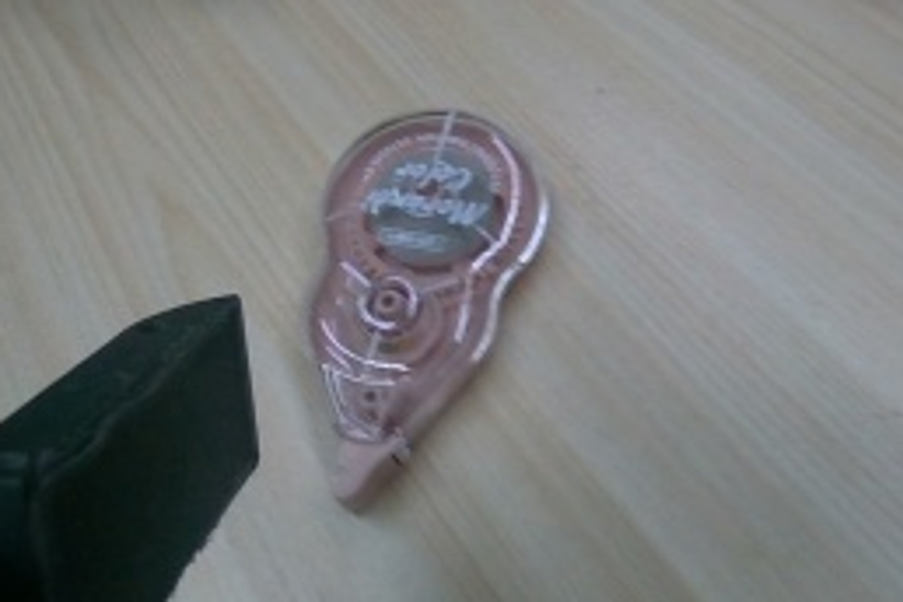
<question>I'd like the distance from the camera to the pink correction-tape dispenser.</question>
<answer>The distance between the camera and the pink correction-tape dispenser comes out to 176 millimeters.</answer>
<question>What would you say the width of the pink correction-tape dispenser is?</question>
<answer>The real width of the pink correction-tape dispenser is roughly 41 millimeters.</answer>
